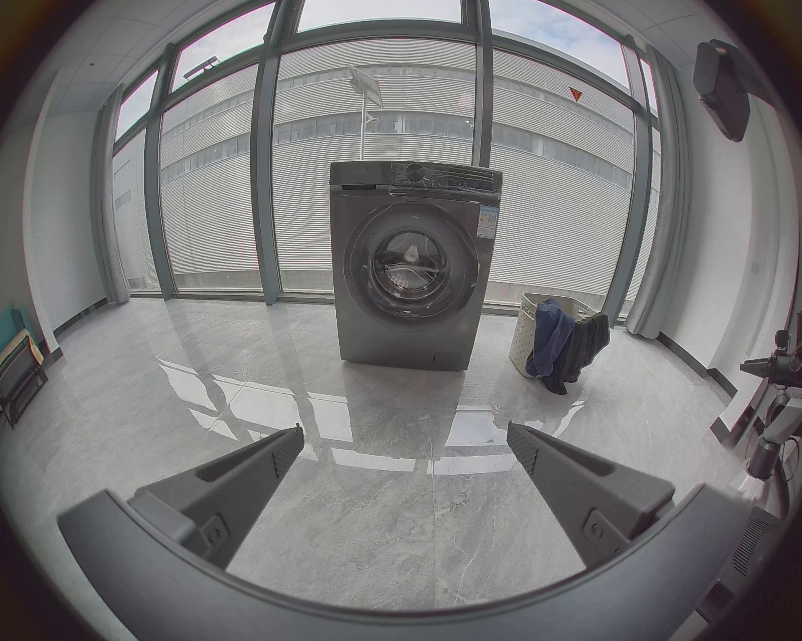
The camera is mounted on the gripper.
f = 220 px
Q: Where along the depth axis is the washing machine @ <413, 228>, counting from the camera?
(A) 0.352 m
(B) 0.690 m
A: (B) 0.690 m
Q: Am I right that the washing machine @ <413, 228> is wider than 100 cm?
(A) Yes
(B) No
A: (B) No
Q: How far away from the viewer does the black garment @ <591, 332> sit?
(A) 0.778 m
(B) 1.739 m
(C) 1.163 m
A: (A) 0.778 m
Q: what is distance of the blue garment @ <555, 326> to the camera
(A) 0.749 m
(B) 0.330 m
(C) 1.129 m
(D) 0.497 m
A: (A) 0.749 m
